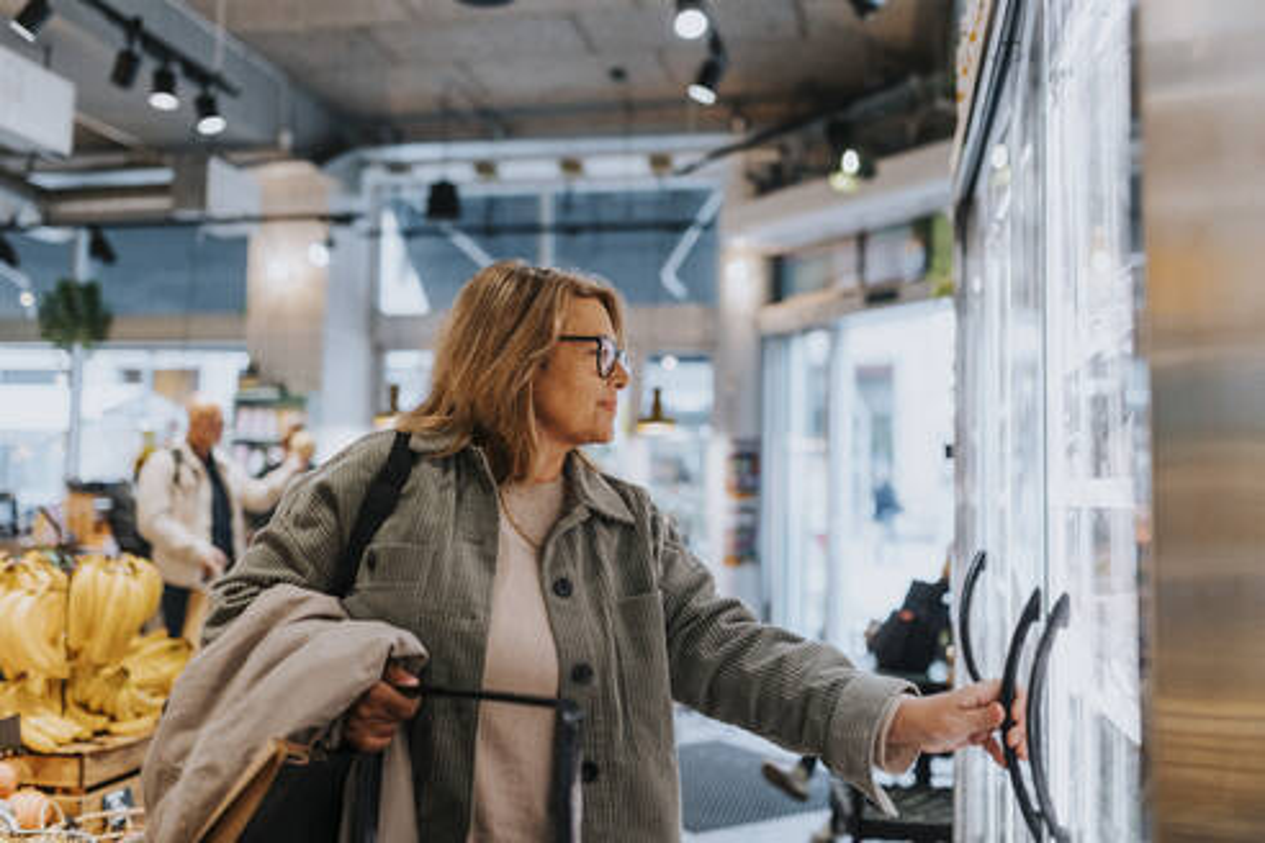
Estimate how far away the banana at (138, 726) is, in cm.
255.5
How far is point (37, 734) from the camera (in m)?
2.361
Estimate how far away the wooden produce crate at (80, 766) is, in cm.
236.3
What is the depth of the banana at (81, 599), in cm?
251.4
